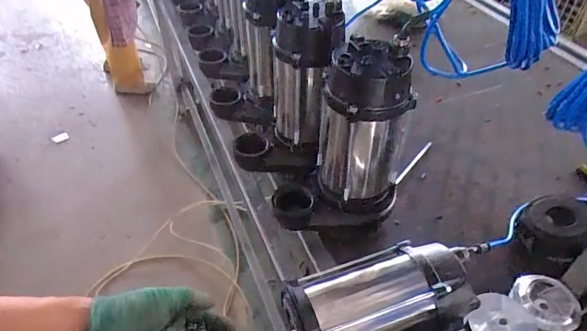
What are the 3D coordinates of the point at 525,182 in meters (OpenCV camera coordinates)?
(0.487, 0.037, 0.885)

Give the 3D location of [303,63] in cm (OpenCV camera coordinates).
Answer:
(1.6, -16.7, 69.0)

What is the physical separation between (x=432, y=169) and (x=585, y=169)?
305 millimetres

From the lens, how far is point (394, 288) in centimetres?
59.4

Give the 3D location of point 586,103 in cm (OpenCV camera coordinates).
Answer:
(35.7, -7.6, 51.4)

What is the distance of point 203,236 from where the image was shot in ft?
6.345

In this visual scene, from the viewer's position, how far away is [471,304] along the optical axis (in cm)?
59.6

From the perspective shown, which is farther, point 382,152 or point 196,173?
point 196,173

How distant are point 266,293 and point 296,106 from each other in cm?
97.7

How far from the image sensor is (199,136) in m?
2.185

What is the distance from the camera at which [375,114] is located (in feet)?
1.928

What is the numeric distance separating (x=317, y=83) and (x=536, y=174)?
1.744 ft

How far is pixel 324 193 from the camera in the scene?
0.728 meters

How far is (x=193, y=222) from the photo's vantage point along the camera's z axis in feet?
6.434

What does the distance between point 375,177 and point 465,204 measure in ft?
0.855

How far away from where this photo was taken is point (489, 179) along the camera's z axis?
0.898 metres

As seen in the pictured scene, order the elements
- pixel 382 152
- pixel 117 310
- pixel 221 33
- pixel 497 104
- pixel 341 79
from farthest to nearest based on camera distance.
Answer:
pixel 221 33
pixel 497 104
pixel 382 152
pixel 341 79
pixel 117 310

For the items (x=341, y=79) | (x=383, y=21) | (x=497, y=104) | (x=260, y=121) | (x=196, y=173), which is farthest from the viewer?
(x=196, y=173)

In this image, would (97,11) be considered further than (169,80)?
No

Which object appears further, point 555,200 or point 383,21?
point 383,21

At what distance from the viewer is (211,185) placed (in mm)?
2086

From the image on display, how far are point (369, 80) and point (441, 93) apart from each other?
632 millimetres

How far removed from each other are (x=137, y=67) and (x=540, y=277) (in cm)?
219.1
